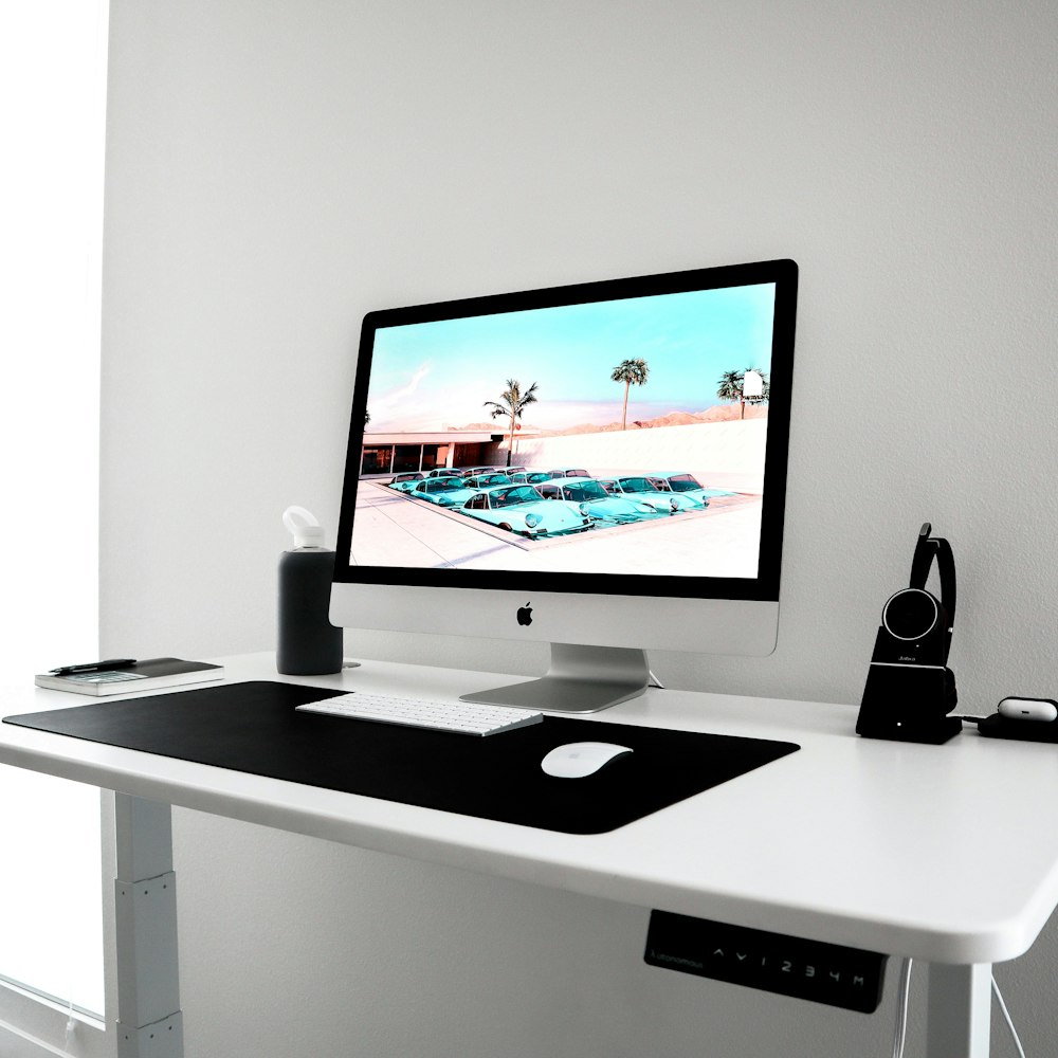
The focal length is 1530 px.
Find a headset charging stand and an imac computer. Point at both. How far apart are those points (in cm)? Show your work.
Headset charging stand: at (915, 656), depth ≈ 164.3 cm
Imac computer: at (575, 473), depth ≈ 184.4 cm
Offset in the image plane ≈ 41.2 cm
Depth offset = 184.4 - 164.3 = 20.1 cm
Distance = √(offset in the image plane² + depth offset²) = √(41.2² + 20.1²) = 45.8 cm
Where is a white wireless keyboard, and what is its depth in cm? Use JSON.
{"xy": [425, 712], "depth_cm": 170.2}
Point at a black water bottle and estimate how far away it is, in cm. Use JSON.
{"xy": [307, 602], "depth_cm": 204.8}
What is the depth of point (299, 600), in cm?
204.7
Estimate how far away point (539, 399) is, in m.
1.88
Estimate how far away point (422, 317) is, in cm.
201.3
